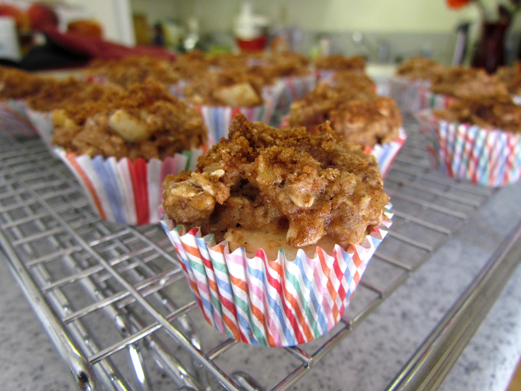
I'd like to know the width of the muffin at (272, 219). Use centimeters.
About 7.0 cm.
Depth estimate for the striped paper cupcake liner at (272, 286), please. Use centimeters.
About 14.1 cm.
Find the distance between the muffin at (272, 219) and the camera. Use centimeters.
About 14.6 cm.
